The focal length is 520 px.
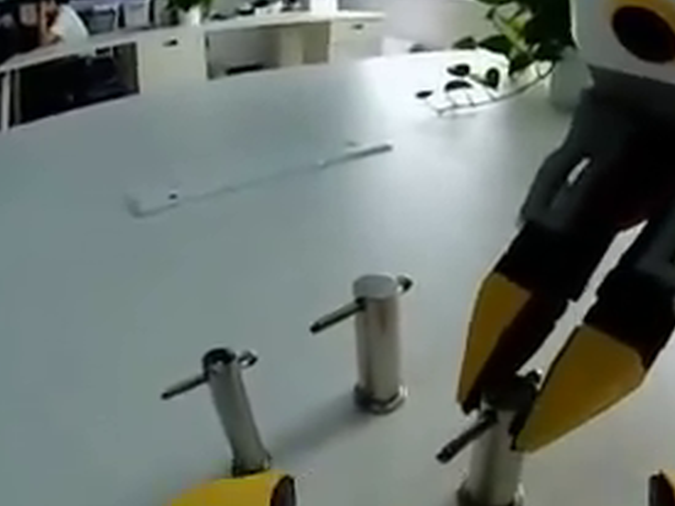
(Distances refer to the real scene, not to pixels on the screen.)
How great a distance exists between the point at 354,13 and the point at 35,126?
3016 millimetres

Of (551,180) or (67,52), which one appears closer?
(551,180)

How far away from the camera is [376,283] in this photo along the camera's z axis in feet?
0.727

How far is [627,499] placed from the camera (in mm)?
178

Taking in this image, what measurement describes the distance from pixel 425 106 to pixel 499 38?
162mm

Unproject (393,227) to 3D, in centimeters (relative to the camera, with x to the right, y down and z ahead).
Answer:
(4.5, -2.1, 41.5)

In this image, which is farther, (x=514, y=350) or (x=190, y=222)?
(x=190, y=222)

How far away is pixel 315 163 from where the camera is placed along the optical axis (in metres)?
0.551

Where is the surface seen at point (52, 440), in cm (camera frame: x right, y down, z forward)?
(-15.2, 9.2, 22.6)

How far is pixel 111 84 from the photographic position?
11.997 feet

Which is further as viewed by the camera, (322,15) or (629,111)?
(322,15)

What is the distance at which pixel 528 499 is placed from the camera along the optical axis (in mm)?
188

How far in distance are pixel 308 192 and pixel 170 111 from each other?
449 mm

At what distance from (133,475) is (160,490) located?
17mm

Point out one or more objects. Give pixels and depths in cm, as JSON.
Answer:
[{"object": "white power strip", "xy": [258, 175], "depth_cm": 52.5}]

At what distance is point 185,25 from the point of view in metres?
2.910

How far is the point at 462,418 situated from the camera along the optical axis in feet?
0.768

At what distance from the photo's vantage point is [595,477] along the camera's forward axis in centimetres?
19.2
